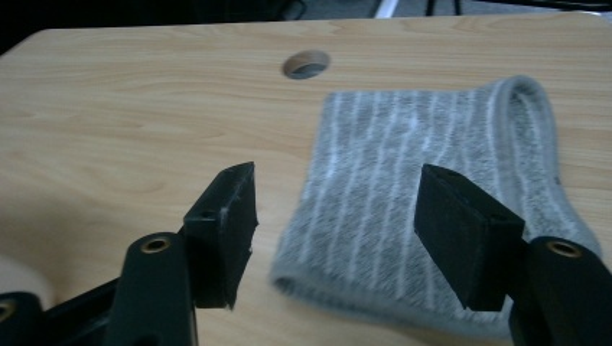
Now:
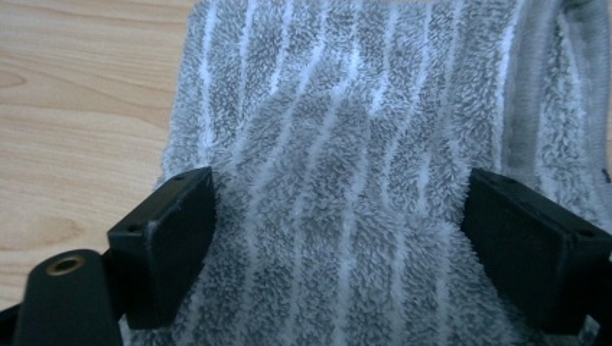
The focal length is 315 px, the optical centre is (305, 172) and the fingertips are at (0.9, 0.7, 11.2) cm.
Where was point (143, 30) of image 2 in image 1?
[284, 105]
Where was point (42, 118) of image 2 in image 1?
[235, 153]
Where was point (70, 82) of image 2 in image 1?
[247, 134]
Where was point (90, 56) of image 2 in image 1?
[257, 120]
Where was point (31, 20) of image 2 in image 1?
[222, 101]
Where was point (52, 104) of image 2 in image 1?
[239, 145]
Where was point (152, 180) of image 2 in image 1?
[299, 185]
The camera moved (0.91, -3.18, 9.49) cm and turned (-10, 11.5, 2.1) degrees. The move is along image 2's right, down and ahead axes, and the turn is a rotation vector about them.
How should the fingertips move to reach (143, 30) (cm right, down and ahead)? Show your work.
In image 1: (284, 105)
Lens distortion: small
Without the rotation = (284, 105) rotated by (10, -11.5, -2.1) degrees = (212, 43)
Disparity in x = 212 − 143 = 69 px
Pixels from centre = 212 − 305 = -93 px
Depth = (focal length × move right − pixels from centre × move ahead) ÷ disparity = (315 × 0.91 − (-93) × 9.49) ÷ 69 = (286.65 − (-882.57)) ÷ 69 = 1169.22 ÷ 69 = 16.9 cm
Right of the camera = (x − centre x) × depth ÷ focal length = (143 − 305) × 16.9 ÷ 315 = -8.7 cm
Down from the camera = (y − centre y) × depth ÷ focal length = (30 − 172) × 16.9 ÷ 315 = -7.6 cm
Offset = (right, down, depth) − fingertips = (-8.7, -7.6, 16.9) − (0.9, 0.7, 11.2) = (-9.6, -8.3, 5.7) cm
Is that point where the fingertips would close? no
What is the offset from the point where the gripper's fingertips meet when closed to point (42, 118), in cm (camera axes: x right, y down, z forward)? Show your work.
In image 1: (235, 153)
Lens distortion: small
Without the rotation = (235, 153) rotated by (10, -11.5, -2.1) degrees = (160, 97)
Disparity in x = 160 − 42 = 118 px
Pixels from centre = 160 − 305 = -145 px
Depth = (focal length × move right − pixels from centre × move ahead) ÷ disparity = (315 × 0.91 − (-145) × 9.49) ÷ 118 = (286.65 − (-1376.05)) ÷ 118 = 1662.7 ÷ 118 = 14.1 cm
Right of the camera ≈ -11.9 cm
Down from the camera ≈ -2.5 cm
Offset = (right, down, depth) − fingertips = (-11.9, -2.5, 14.1) − (0.9, 0.7, 11.2) = (-12.8, -3.2, 2.9) cm
Is that point where the fingertips would close? no
